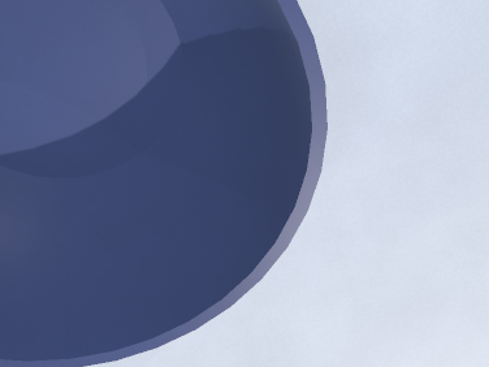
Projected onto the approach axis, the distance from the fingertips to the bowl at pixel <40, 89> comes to 70 millimeters.
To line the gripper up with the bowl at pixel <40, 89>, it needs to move 58 millimeters to the left.
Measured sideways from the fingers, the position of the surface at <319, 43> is 9 millimeters to the right.
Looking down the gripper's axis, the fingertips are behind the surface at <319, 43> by 85 millimeters.
